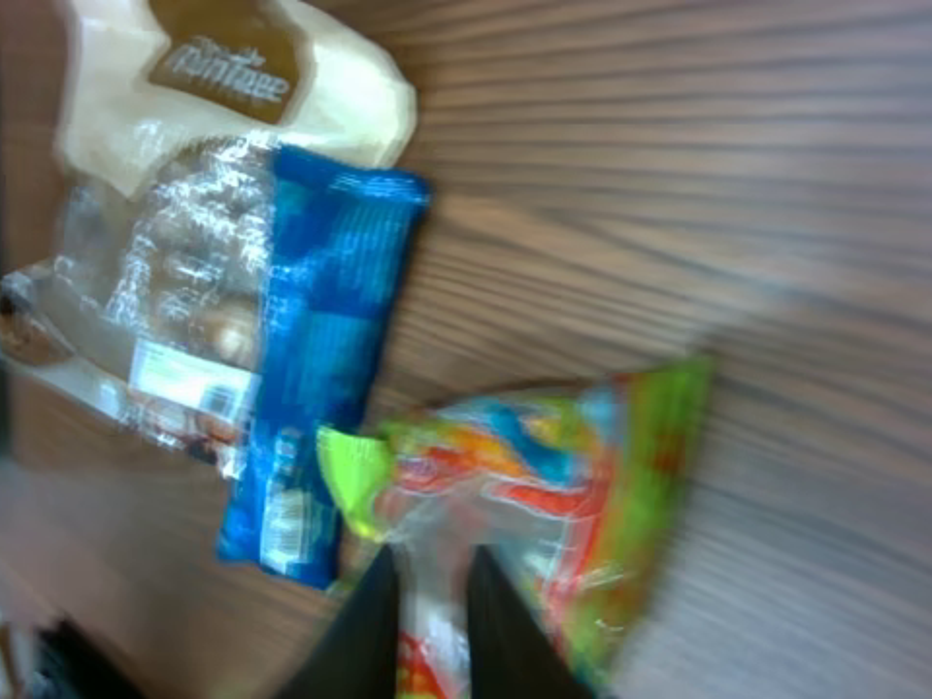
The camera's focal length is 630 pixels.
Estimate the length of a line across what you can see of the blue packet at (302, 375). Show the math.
Real size ≈ 17.2 cm
Opposite edges: (256, 562), (354, 168)
Apparent size = sqrt((354 - 256)^2 + (562 - 168)^2) = 406 px
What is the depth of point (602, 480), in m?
0.185
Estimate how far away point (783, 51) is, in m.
0.169
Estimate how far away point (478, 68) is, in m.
0.218
